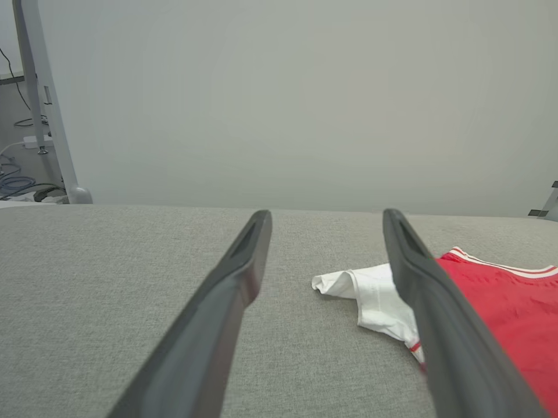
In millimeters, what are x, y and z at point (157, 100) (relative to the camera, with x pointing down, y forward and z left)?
(-213, 571, 235)

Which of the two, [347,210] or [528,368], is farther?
[347,210]

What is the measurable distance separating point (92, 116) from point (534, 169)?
3.346ft

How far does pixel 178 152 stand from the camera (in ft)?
2.056

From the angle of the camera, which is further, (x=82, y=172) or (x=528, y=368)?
(x=82, y=172)

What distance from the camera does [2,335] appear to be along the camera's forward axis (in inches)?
9.24

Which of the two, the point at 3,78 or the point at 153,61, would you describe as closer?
the point at 153,61

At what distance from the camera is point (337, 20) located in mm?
486

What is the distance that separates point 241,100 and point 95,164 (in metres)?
0.348

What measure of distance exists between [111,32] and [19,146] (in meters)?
1.284

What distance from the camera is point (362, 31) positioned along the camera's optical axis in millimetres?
495

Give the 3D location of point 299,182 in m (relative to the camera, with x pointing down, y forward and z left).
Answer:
(-0.063, 0.660, -0.048)

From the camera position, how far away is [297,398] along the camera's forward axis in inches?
8.00

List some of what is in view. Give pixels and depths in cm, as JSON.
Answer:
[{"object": "garment", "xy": [554, 325], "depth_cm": 25.6}]

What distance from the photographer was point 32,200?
0.997 meters

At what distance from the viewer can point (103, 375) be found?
213 mm

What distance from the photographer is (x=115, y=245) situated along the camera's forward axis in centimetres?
33.5

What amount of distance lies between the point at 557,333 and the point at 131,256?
446 mm
